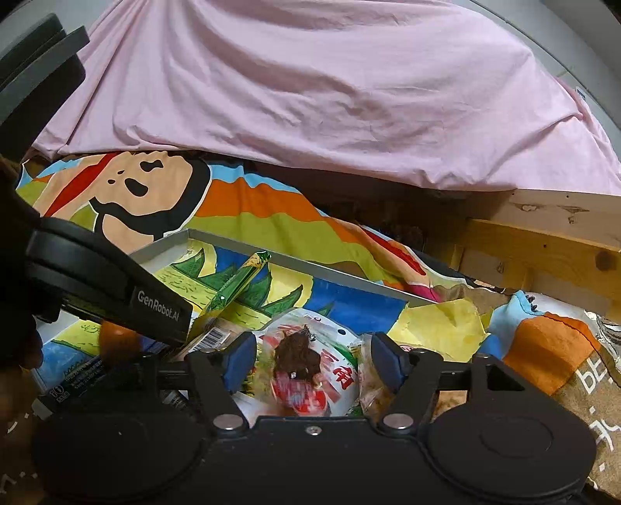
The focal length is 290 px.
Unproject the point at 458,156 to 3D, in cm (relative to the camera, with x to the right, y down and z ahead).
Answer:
(24.7, -18.9, 42.7)

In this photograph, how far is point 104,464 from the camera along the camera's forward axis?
3.4 cm

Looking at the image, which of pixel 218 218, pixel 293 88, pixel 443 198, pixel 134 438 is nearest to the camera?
pixel 134 438

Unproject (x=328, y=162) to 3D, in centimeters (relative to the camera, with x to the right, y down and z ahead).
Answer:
(2.5, -17.4, 45.8)

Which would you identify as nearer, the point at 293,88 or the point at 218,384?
the point at 218,384

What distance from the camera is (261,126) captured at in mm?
471

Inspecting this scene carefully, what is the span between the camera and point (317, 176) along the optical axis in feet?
1.712

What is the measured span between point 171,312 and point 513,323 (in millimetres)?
257

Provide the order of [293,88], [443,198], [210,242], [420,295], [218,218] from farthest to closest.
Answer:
[443,198] → [293,88] → [218,218] → [210,242] → [420,295]

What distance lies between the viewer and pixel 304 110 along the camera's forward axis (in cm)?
45.7

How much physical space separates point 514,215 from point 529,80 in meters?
0.323

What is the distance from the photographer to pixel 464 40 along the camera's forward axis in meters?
0.387

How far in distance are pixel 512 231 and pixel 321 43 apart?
1.632 ft

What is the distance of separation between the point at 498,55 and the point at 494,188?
0.307m

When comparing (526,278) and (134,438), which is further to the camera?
(526,278)

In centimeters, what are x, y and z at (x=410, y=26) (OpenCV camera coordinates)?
(19.7, -49.3, 41.6)

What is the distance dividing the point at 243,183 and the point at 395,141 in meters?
0.260

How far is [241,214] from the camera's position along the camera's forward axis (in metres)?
0.379

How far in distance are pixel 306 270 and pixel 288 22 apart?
0.583 m

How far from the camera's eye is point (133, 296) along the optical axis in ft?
0.281

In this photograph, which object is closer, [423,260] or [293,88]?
[423,260]

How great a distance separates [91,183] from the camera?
364 millimetres

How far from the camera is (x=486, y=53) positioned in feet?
1.249
